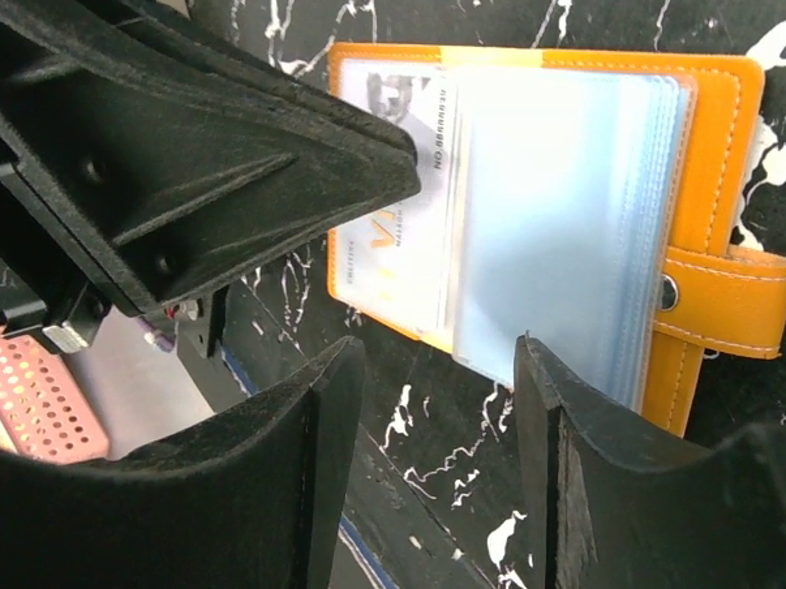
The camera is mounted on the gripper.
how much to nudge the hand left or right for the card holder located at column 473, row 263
0.4 in right
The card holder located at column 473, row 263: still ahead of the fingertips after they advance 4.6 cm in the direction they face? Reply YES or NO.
NO
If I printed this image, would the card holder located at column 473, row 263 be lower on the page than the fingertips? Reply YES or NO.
NO
